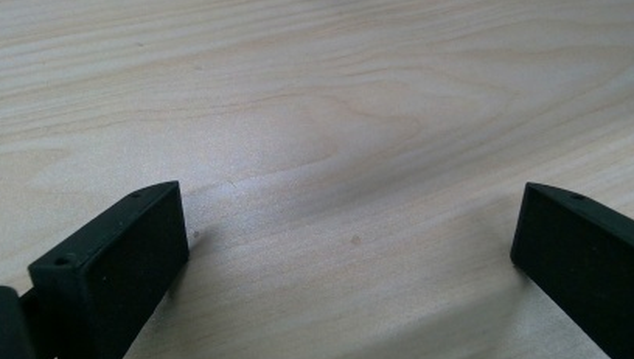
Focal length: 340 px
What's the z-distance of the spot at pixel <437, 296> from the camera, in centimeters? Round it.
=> 13 cm.
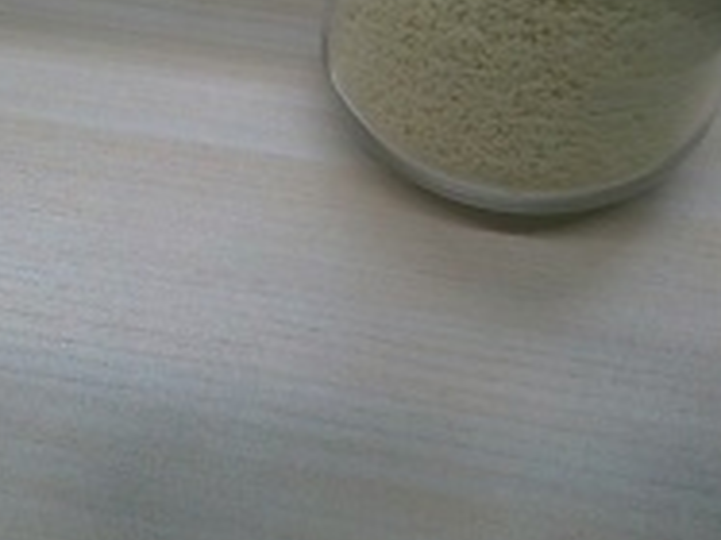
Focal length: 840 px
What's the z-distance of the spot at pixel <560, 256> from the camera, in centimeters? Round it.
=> 14 cm.
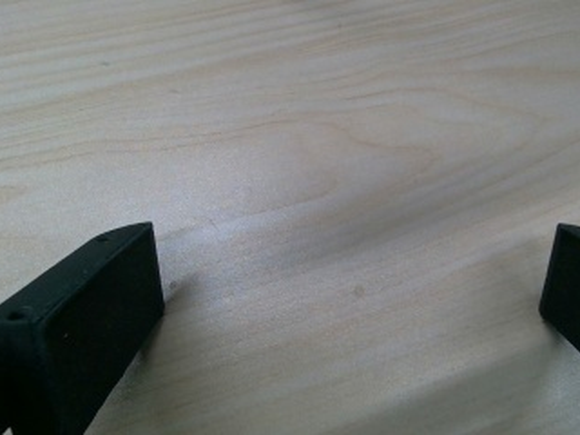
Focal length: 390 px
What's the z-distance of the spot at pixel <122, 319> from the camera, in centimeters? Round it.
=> 9 cm.
